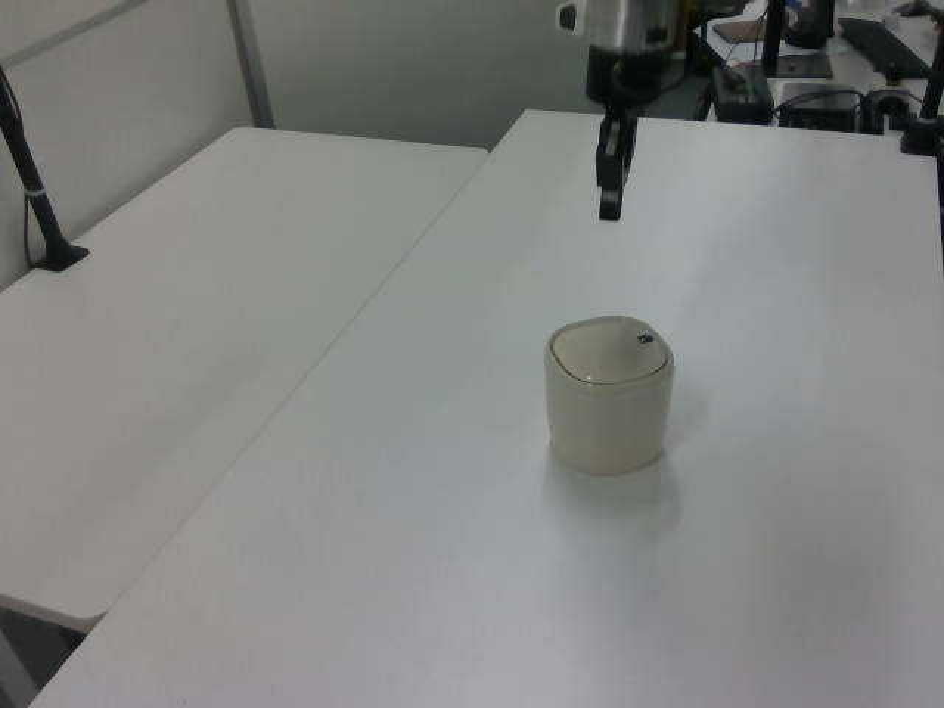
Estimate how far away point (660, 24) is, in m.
0.845
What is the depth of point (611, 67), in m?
0.871
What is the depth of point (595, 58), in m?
0.882
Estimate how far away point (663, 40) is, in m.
0.856
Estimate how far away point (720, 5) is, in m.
0.756
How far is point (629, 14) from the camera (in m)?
0.836
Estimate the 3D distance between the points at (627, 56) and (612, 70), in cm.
6.3
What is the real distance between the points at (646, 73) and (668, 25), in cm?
4.7
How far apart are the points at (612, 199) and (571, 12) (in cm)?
19.3
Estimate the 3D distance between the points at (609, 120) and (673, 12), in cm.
11.4
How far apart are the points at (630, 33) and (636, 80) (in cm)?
4.7
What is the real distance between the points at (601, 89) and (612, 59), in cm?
3.1
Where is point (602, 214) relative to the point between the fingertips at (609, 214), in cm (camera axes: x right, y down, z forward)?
-0.9, 0.1, -0.6
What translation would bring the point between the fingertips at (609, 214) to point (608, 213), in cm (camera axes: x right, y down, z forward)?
-0.4, 0.1, -1.4
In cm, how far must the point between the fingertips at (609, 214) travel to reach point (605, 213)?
1.5
